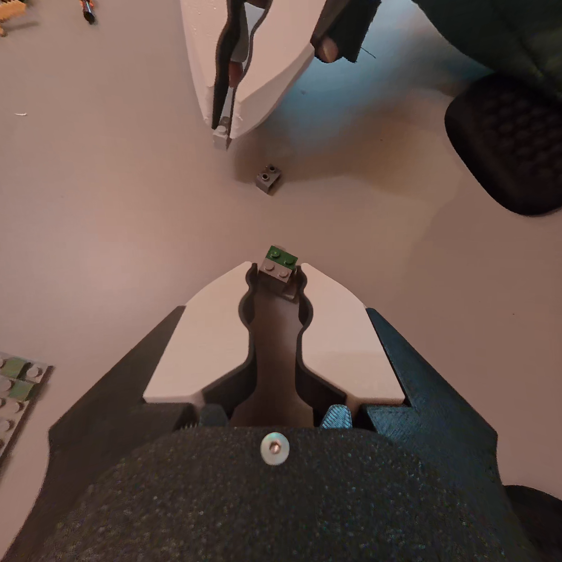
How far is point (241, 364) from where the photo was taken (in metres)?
0.070

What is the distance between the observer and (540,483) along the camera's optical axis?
15.0 centimetres

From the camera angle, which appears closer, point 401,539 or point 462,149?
point 401,539

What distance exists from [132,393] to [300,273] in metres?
0.081

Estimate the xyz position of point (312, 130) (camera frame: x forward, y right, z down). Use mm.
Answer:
(184, 24, -114)

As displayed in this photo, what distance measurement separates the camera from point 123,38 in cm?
17.4

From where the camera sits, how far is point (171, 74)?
0.571ft

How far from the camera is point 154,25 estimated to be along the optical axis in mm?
181

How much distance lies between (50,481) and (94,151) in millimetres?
176

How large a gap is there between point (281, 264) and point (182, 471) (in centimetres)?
9.5

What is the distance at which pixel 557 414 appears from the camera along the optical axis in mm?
163

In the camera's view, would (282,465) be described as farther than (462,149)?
No

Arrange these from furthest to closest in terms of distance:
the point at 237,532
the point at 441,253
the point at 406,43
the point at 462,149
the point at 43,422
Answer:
the point at 406,43
the point at 462,149
the point at 441,253
the point at 43,422
the point at 237,532

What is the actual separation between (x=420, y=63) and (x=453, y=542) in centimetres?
31.8

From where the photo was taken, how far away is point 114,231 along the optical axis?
0.142 meters

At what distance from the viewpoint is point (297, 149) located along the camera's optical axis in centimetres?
17.8

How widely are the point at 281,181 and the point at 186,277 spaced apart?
9.2cm

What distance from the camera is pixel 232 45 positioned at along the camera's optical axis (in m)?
0.119

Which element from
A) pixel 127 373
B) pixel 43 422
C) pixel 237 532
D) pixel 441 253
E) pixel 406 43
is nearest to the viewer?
pixel 237 532

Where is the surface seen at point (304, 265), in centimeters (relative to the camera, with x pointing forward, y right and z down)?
(12.3, 1.2, -0.8)

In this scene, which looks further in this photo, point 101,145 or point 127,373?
point 101,145

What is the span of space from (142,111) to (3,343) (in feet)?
0.523

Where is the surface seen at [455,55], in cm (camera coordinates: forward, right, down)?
(23.4, 16.7, -21.5)
